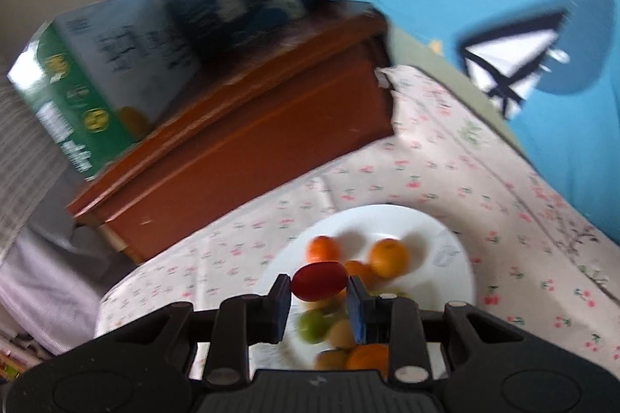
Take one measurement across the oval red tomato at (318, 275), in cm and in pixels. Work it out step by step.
True span ~ 1.8 cm
Edges: (317, 262), (322, 300)
Apparent span = sqrt((322 - 317)**2 + (300 - 262)**2) = 38 px
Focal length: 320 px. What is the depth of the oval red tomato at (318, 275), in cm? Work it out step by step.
Distance = focal length * true span / apparent span = 320 * 1.8 / 38 = 15.2 cm
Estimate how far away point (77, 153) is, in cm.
32.4
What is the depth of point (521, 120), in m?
0.151
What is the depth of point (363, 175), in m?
0.377
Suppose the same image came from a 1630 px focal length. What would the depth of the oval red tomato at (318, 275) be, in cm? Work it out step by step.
Distance = focal length * true span / apparent span = 1630 * 1.8 / 38 = 77.2 cm
